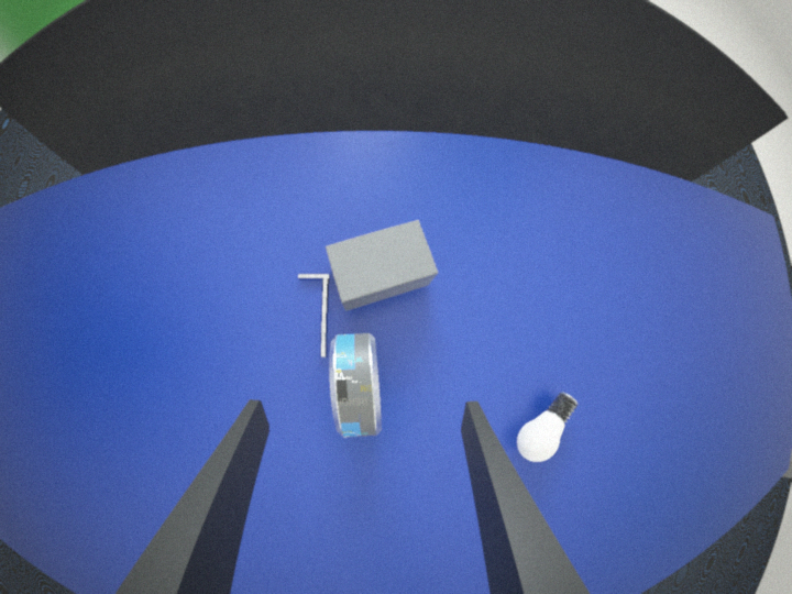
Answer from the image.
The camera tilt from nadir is 11°.
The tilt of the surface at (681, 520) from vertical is 90°.
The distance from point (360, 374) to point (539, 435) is 7.2 inches.
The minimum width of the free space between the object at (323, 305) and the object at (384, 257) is 0.2 inches.
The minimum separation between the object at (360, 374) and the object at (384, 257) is 1.0 inches.
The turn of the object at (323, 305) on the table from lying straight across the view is 90°.
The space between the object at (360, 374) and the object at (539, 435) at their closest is 5.4 inches.
